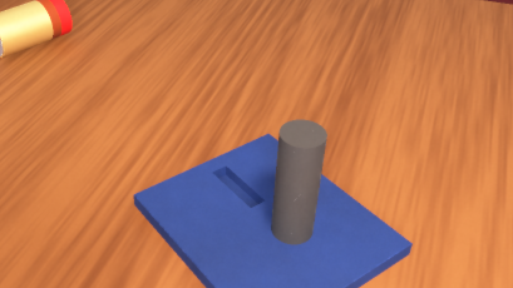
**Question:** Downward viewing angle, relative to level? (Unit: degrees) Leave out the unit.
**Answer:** 38

